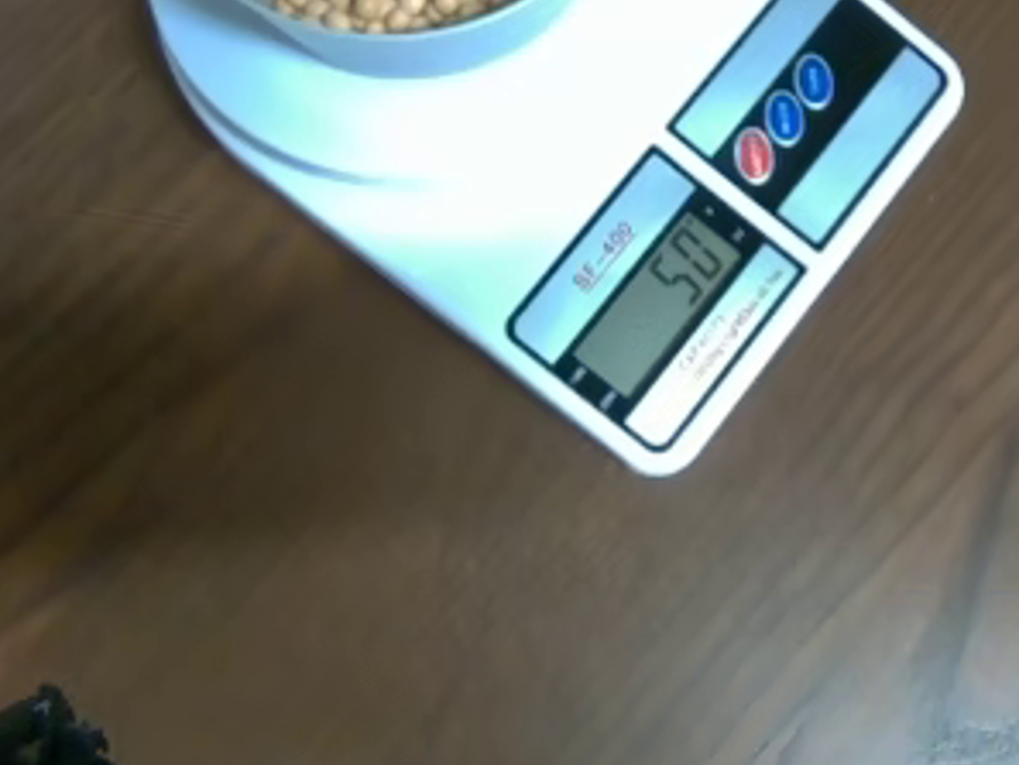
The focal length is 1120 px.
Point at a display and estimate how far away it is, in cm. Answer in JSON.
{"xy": [687, 265], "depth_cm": 30.8}
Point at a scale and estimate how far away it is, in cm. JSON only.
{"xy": [612, 193], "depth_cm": 30.7}
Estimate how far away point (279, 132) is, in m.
0.291
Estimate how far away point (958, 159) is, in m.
0.336
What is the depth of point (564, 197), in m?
0.305
